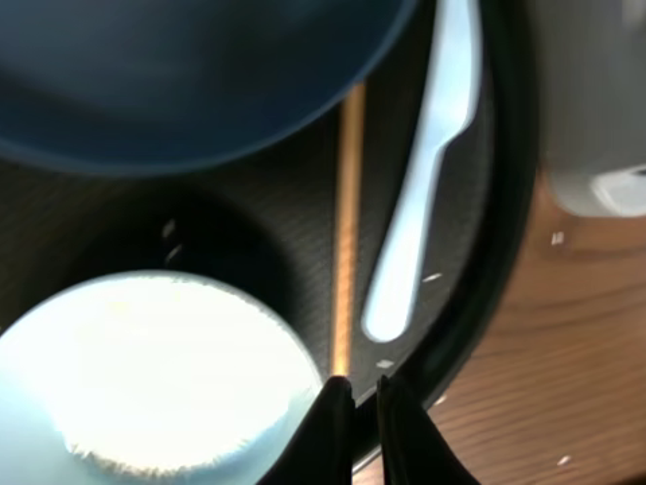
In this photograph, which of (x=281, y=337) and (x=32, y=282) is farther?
(x=32, y=282)

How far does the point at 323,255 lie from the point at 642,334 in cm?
19.1

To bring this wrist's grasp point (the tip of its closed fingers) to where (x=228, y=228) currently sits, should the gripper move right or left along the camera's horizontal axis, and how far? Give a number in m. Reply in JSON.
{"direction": "left", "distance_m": 0.049}

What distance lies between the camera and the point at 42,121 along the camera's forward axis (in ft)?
0.51

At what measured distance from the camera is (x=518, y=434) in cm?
23.0

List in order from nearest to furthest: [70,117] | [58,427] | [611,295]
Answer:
[70,117], [58,427], [611,295]

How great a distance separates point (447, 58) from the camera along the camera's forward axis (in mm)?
190

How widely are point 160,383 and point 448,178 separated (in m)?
0.16

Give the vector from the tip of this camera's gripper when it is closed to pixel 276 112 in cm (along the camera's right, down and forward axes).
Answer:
(-2.5, -8.0, 6.4)

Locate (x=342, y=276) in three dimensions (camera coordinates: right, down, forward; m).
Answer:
(0.009, 0.016, 0.200)

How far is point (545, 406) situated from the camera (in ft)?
0.76

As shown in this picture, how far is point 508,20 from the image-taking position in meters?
0.18

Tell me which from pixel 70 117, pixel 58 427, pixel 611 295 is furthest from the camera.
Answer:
pixel 611 295

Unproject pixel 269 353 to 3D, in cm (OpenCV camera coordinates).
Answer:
(-2.2, 4.7, 19.0)

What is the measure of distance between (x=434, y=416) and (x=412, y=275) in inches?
3.18

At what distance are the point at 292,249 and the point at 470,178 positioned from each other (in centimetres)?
9.0

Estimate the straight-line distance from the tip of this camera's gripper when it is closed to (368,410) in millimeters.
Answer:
124

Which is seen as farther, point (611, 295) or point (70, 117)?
point (611, 295)

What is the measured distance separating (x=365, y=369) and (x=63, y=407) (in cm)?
12.7

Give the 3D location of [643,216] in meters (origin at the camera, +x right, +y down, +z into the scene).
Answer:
(0.177, -0.015, 0.223)

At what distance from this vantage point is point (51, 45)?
177 millimetres

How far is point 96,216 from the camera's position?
18.8 cm

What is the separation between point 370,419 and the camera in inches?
8.11

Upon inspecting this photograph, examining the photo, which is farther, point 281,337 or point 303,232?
point 303,232

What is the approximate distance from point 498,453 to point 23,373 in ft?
0.73

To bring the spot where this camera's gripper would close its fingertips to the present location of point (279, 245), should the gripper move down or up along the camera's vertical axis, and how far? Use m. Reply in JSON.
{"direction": "up", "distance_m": 0.032}

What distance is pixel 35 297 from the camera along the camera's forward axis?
189mm
